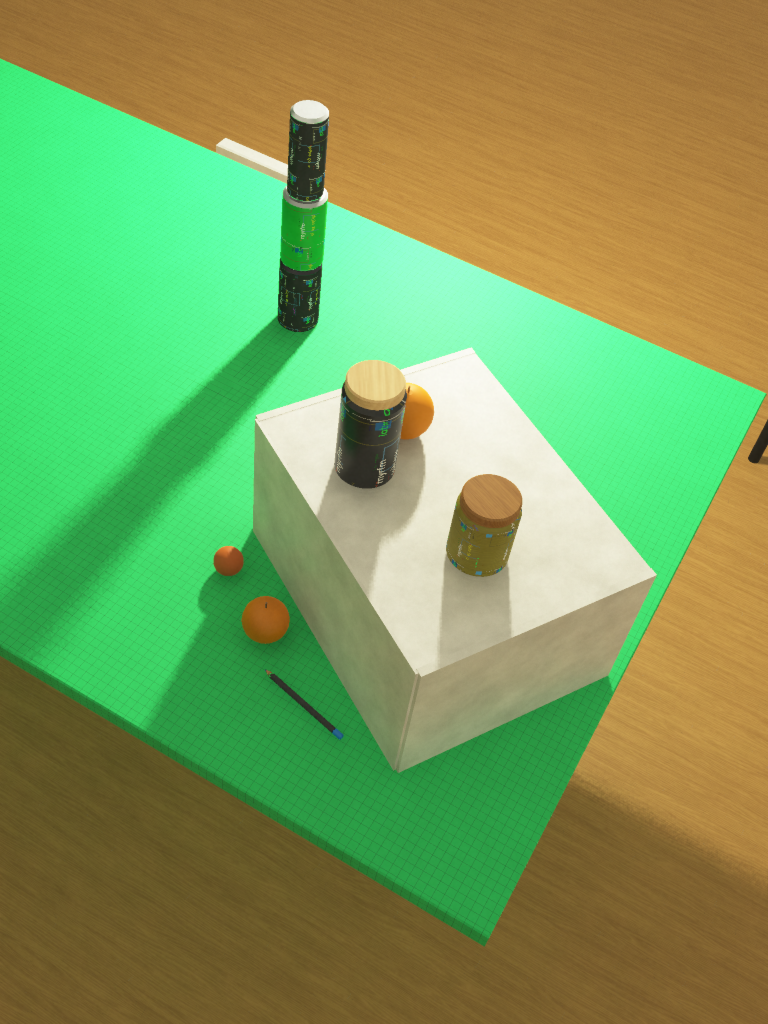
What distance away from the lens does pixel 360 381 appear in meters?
1.250

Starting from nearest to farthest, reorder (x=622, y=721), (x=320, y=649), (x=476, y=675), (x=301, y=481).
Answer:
(x=476, y=675) → (x=301, y=481) → (x=320, y=649) → (x=622, y=721)

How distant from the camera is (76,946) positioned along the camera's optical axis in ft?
6.395

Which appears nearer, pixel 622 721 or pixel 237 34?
pixel 622 721

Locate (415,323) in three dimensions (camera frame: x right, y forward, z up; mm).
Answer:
(51, 1871, 307)

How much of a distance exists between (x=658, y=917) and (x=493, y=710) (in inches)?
37.26

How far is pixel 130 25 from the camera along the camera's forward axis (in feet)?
12.571

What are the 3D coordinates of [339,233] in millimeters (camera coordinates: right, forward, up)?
(-78, 1999, 485)

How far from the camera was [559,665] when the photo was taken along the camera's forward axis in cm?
136.7

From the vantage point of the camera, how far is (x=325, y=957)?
6.493ft

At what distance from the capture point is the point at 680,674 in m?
2.420

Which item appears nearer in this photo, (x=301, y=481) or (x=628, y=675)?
(x=301, y=481)

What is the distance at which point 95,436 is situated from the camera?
164.9cm

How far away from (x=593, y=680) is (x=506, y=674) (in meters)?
0.208

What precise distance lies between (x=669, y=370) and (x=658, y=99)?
2.368 meters

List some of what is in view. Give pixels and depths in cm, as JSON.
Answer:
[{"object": "can", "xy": [303, 232], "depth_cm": 167.6}, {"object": "ball", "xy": [228, 561], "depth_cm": 149.0}]

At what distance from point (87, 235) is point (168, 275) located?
0.554 ft

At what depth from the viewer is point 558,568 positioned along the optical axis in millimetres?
1302
